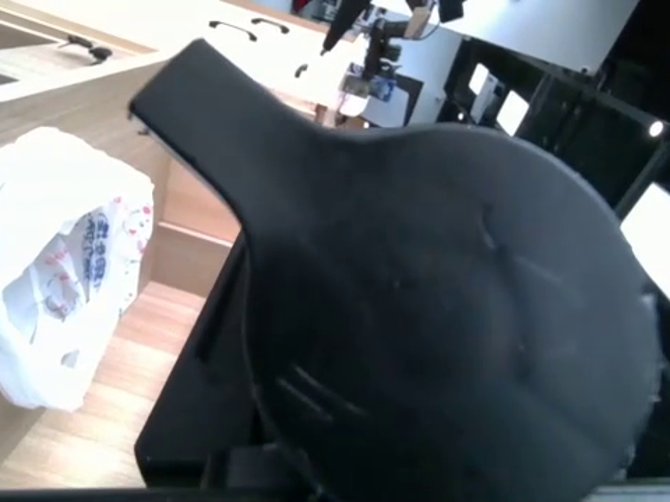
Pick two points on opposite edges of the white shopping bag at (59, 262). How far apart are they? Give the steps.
Real size ~ 27.5 cm
Edge pixels: (36, 406), (79, 140)
Apparent size = sqrt((79 - 36)**2 + (406 - 140)**2) = 269 px
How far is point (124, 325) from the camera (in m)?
0.854
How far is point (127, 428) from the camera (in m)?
0.694
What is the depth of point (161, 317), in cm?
90.0
